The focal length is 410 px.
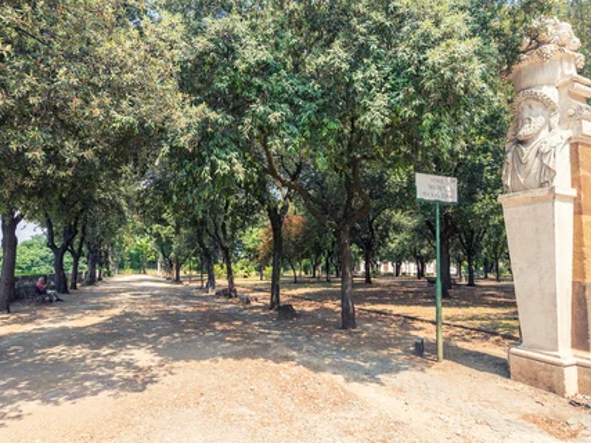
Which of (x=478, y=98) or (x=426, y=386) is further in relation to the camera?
(x=478, y=98)

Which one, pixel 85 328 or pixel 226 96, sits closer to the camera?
pixel 226 96

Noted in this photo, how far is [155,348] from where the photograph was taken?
28.2ft

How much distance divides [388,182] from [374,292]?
391 inches

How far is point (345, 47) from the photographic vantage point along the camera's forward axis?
7519 mm

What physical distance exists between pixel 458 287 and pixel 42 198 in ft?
93.1

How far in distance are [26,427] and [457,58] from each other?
24.2 ft

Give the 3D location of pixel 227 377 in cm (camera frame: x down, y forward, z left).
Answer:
(244, 626, 107)

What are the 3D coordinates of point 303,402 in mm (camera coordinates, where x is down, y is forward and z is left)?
(2350, 5201, -106)

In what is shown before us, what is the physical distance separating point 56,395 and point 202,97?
5.45 meters

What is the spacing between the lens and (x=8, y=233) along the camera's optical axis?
53.3ft

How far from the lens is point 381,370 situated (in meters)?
6.76

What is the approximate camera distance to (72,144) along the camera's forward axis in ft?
22.6

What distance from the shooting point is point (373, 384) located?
601 centimetres

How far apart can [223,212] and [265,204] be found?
13.0 ft

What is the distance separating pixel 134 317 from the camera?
537 inches

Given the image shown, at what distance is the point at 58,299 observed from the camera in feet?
64.5

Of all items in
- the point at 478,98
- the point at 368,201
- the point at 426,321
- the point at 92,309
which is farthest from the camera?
the point at 92,309

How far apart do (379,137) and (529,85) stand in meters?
2.88

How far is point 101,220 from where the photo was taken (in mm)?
25765

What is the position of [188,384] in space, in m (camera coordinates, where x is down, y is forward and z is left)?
(2.43, 5.95, 1.59)

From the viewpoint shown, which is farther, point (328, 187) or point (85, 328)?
point (328, 187)

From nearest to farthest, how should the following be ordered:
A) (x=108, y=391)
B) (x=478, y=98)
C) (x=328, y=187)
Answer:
(x=108, y=391)
(x=478, y=98)
(x=328, y=187)
